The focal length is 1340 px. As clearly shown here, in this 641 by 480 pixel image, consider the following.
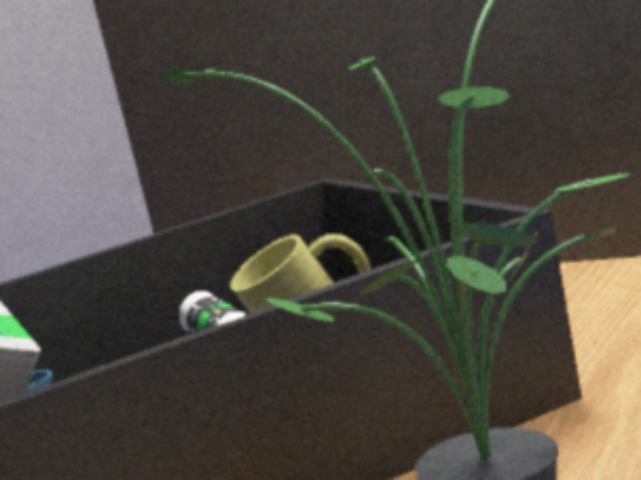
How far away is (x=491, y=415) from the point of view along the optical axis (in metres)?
1.117

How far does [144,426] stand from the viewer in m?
0.972

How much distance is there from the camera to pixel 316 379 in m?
1.035

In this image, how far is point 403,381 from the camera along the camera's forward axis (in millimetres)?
1072

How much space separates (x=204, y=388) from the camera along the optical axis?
99.1cm

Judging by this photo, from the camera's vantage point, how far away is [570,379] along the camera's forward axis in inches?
45.32

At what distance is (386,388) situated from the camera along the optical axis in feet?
3.496
